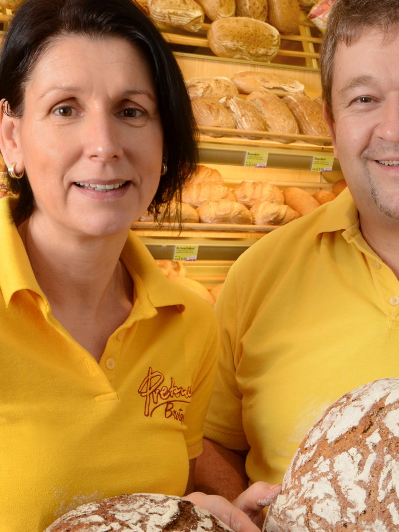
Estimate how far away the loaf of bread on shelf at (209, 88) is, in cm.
313.1
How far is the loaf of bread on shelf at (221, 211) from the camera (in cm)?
308.8
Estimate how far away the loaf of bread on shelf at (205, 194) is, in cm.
312.1
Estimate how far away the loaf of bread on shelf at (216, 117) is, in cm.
304.5
